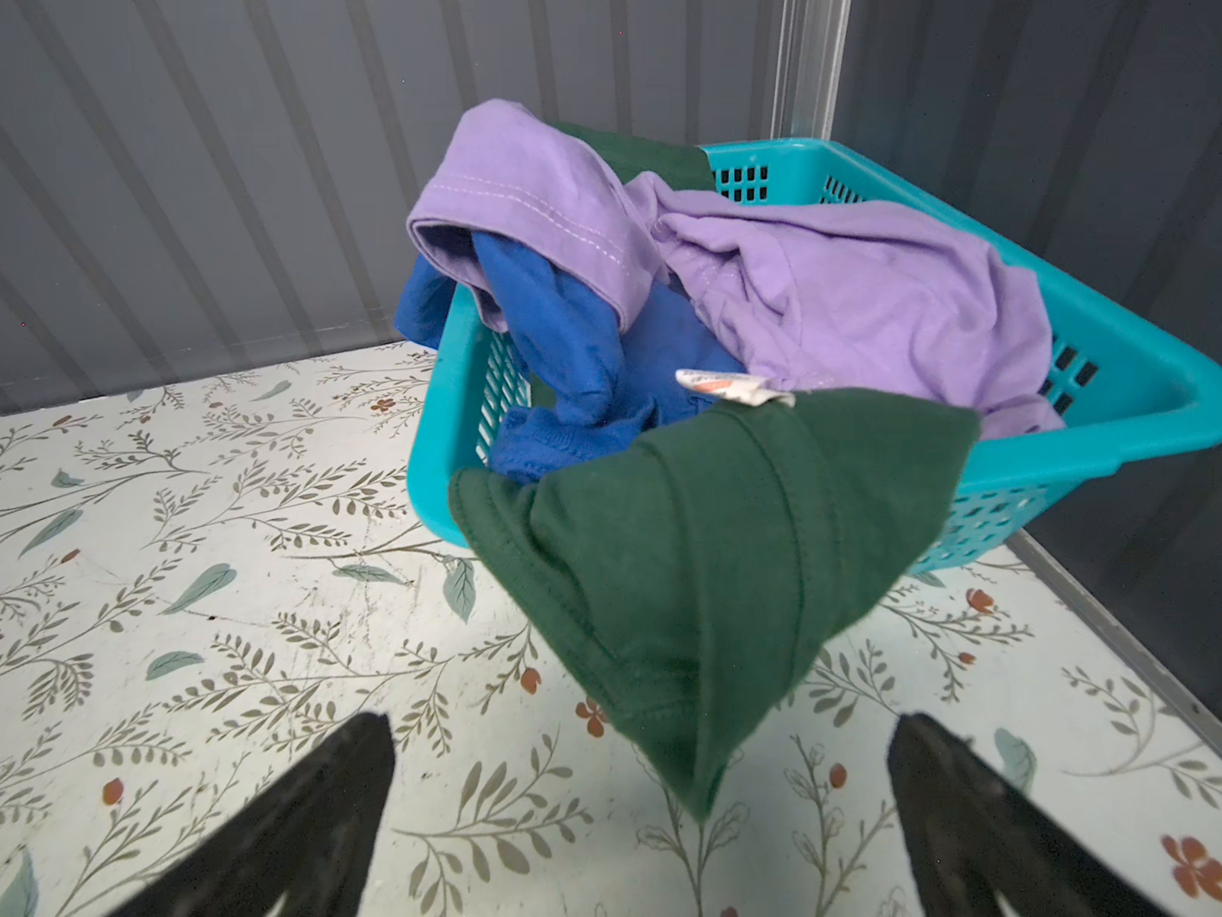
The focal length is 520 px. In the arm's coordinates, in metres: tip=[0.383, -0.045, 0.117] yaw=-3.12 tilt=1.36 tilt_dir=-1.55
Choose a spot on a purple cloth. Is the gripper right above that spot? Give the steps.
Purple cloth: pixel (839, 294)
Where the gripper would land: (650, 903)
Gap right in the image: about 0.094 m
Gap up in the image: about 0.183 m
Image right, in the arm's axes = (cos(yaw), sin(yaw)) = (cos(-3.12), sin(-3.12)) = (-1.000, -0.022)
Image up, in the arm's axes = (-sin(yaw), cos(yaw)) = (0.022, -1.000)
Move = gap right * image right + gap up * image up = 0.094 * (-1.000, -0.022) + 0.183 * (0.022, -1.000) = (-0.090, -0.185) m
New position = tip + move = (0.383, -0.045) + (-0.090, -0.185) = (0.293, -0.230) m
Distance to move = sqrt((-0.090)^2 + (-0.185)^2) = 0.206 m
Lined up (within 0.02 m)? 0.206 >= 0.02, so no
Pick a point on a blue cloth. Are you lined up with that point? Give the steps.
Blue cloth: pixel (610, 377)
Where the gripper would land: (650, 903)
Gap right in the image: about -0.007 m
Gap up in the image: about 0.083 m
Image right, in the arm's axes = (cos(yaw), sin(yaw)) = (cos(-3.12), sin(-3.12)) = (-1.000, -0.022)
Image up, in the arm's axes = (-sin(yaw), cos(yaw)) = (0.022, -1.000)
Move = gap right * image right + gap up * image up = -0.007 * (-1.000, -0.022) + 0.083 * (0.022, -1.000) = (0.009, -0.083) m
New position = tip + move = (0.383, -0.045) + (0.009, -0.083) = (0.392, -0.128) m
Distance to move = sqrt(0.009^2 + (-0.083)^2) = 0.083 m
Lined up (within 0.02 m)? 0.083 >= 0.02, so no
